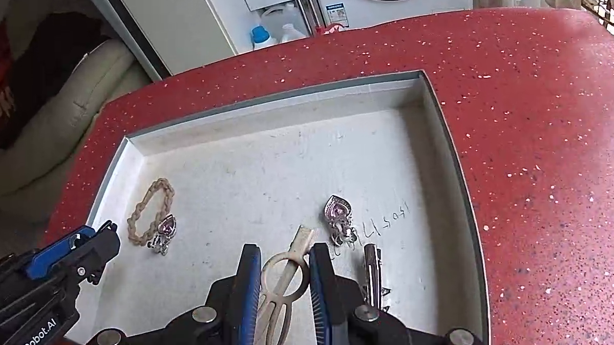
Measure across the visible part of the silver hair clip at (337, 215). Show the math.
Actual size ~ 3.2 cm
Opposite edges: (333, 195), (344, 242)
Size in the image = sqrt((344 - 333)**2 + (242 - 195)**2) = 48 px
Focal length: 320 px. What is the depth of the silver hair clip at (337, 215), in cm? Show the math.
Depth = focal length * actual size / size in the image = 320 * 3.2 / 48 = 21.3 cm
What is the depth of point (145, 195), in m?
0.28
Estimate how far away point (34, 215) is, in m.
1.08
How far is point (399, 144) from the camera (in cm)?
21.9
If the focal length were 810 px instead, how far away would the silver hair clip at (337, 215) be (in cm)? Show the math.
Depth = focal length * actual size / size in the image = 810 * 3.2 / 48 = 54.0 cm
